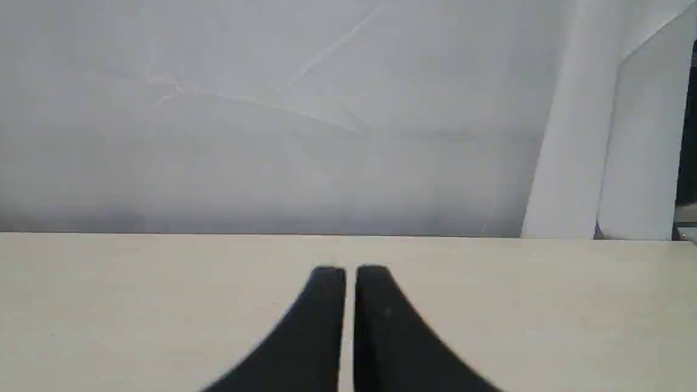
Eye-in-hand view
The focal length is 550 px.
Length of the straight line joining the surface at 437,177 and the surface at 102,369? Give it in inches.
17.1 in
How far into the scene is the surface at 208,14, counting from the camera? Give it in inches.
24.5 in
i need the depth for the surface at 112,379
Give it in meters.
0.428 m
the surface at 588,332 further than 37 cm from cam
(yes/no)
yes
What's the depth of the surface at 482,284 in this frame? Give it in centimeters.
58.9 cm
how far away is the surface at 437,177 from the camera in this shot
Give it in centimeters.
69.6 cm
